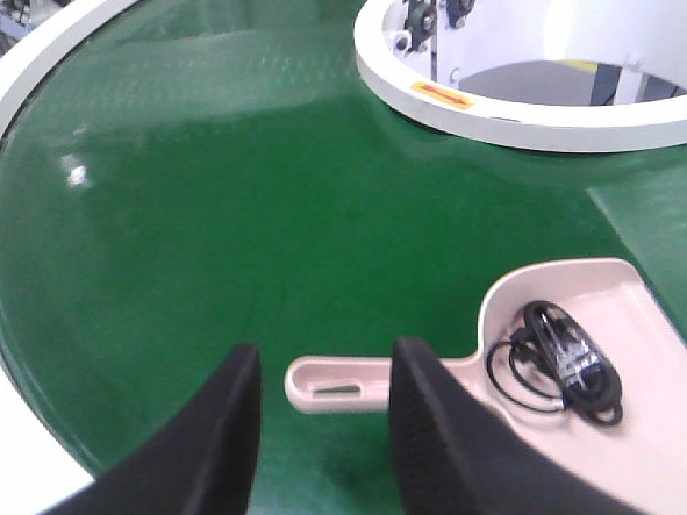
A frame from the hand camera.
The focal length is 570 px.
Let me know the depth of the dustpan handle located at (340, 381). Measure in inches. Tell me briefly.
In camera coordinates, the dustpan handle located at (340, 381) has a depth of 13.7 in.
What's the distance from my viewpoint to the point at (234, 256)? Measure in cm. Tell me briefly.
In camera coordinates, the point at (234, 256) has a depth of 55.3 cm.
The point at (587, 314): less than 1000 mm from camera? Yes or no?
yes
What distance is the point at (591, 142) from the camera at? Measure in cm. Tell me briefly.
The depth of the point at (591, 142) is 59.6 cm.
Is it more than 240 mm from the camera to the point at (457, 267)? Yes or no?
yes
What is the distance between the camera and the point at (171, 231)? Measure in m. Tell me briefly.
The point at (171, 231) appears at a camera distance of 0.589 m.
